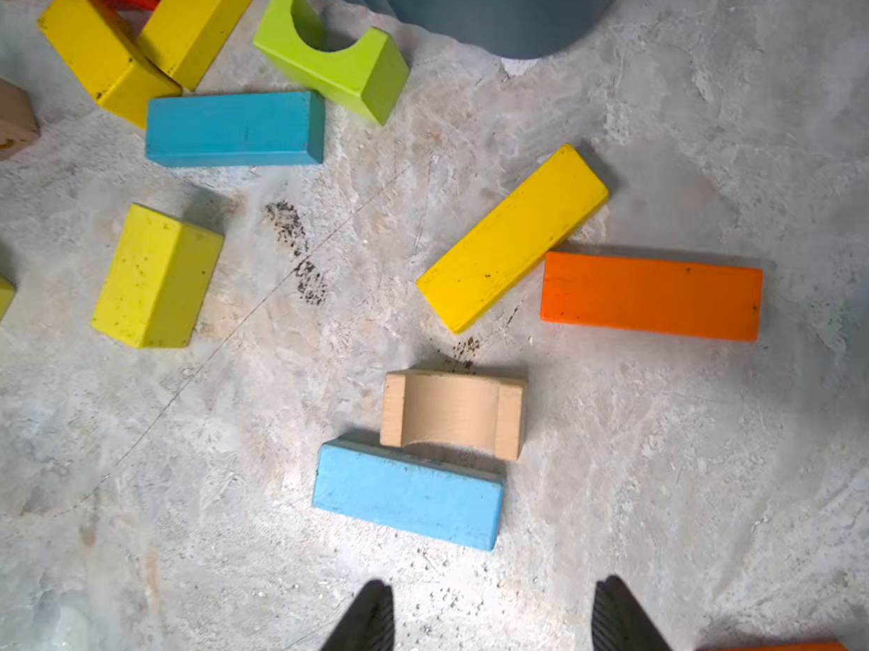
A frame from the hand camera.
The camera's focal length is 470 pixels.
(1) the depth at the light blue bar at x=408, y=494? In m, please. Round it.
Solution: 0.21 metres.
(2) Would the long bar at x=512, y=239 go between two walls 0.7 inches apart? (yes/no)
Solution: No.
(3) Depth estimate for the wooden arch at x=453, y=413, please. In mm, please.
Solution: 217 millimetres.
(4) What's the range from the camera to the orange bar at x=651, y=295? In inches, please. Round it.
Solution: 8 inches.
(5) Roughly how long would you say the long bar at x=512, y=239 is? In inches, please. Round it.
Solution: 4 inches.
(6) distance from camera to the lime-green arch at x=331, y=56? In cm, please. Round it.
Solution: 21 centimetres.
